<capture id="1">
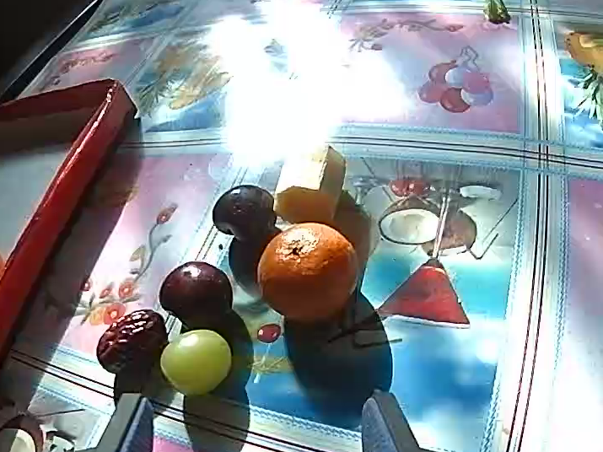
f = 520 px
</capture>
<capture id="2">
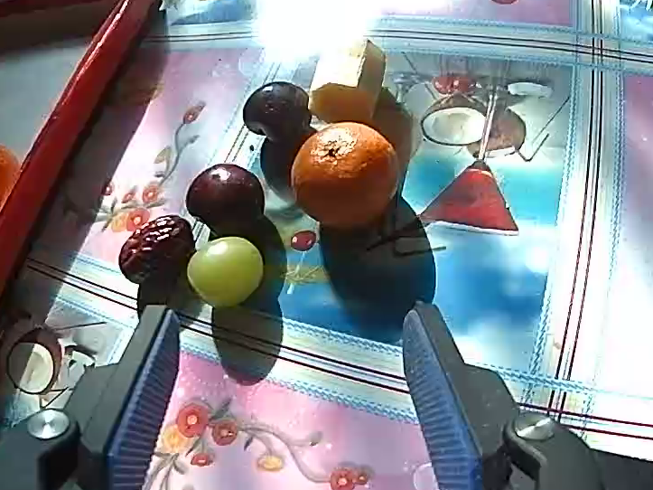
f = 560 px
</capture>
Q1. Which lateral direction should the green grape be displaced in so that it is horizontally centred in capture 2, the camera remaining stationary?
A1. Right.

